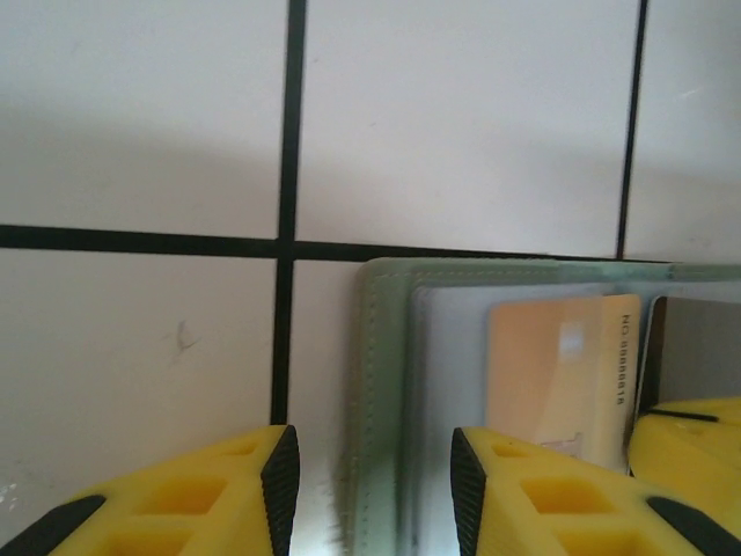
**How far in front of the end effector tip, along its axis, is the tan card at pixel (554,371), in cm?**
around 2.3 centimetres

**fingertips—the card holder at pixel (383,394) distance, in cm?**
around 1.3 centimetres

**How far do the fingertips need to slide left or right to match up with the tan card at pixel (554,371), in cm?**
4.5 centimetres to the right

